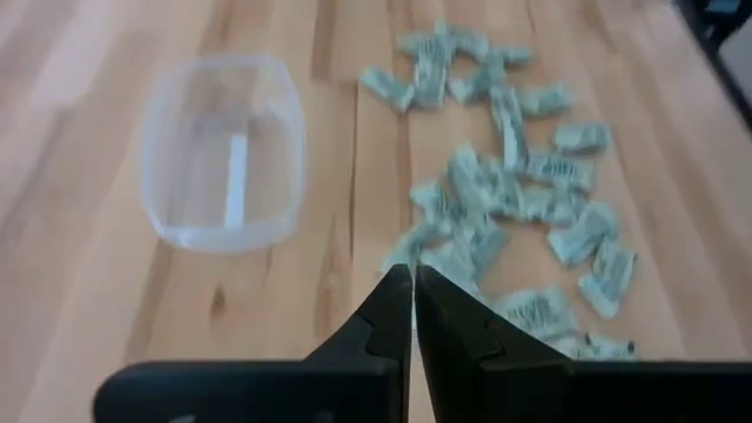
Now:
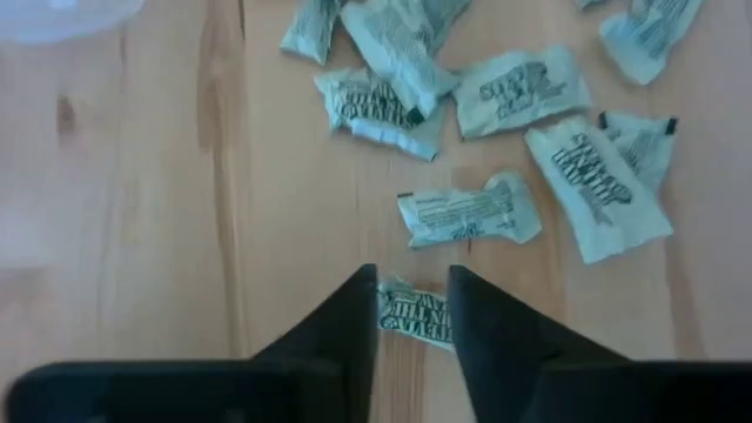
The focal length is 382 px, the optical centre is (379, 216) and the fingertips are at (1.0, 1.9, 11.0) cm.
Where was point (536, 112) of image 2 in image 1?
[545, 331]
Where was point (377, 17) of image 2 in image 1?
[446, 263]
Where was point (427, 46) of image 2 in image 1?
[476, 282]
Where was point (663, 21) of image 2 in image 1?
[612, 280]
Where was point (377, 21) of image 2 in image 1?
[446, 265]
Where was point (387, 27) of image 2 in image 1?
[452, 269]
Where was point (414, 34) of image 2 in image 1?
[469, 277]
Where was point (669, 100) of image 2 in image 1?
[625, 328]
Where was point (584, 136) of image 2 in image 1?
[578, 351]
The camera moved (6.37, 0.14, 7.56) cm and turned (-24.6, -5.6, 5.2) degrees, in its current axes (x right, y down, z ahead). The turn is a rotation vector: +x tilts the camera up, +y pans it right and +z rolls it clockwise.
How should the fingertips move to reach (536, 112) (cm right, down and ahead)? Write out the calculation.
Match in image 1: (545, 331)
Lens distortion: small
Without the rotation = (545, 331) rotated by (24.6, 5.6, -5.2) degrees = (589, 147)
Shift in x = 589 - 536 = 53 px
Pixels from centre = 589 - 379 = 210 px
Depth = (focal length × move right - pixels from centre × move ahead) / shift = (382 × 6.37 - 210 × 7.56) / 53 = (2433.34 - 1587.6) / 53 = 845.74 / 53 = 16.0 cm
Right of the camera = (x - centre x) × depth / focal length = (536 - 379) × 16.0 / 382 = 6.6 cm
Down from the camera = (y - centre y) × depth / focal length = (112 - 216) × 16.0 / 382 = -4.4 cm
From the fingertips = (right, down, depth) - fingertips = (6.6, -4.4, 16.0) - (1.0, 1.9, 11.0) = (5.6, -6.3, 5.0) cm
Would the fingertips close on that exact spot? no
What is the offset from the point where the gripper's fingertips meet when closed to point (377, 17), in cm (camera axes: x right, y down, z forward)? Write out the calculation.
Match in image 1: (446, 263)
Lens distortion: small
Without the rotation = (446, 263) rotated by (24.6, 5.6, -5.2) degrees = (486, 85)
Shift in x = 486 - 377 = 109 px
Pixels from centre = 486 - 379 = 107 px
Depth = (focal length × move right - pixels from centre × move ahead) / shift = (382 × 6.37 - 107 × 7.56) / 109 = (2433.34 - 808.92) / 109 = 1624.42 / 109 = 14.9 cm
Right of the camera = (x - centre x) × depth / focal length = (377 - 379) × 14.9 / 382 = -0.1 cm
Down from the camera = (y - centre y) × depth / focal length = (17 - 216) × 14.9 / 382 = -7.8 cm
From the fingertips = (right, down, depth) - fingertips = (-0.1, -7.8, 14.9) - (1.0, 1.9, 11.0) = (-1.1, -9.7, 3.9) cm
Would the fingertips close on that exact spot? no
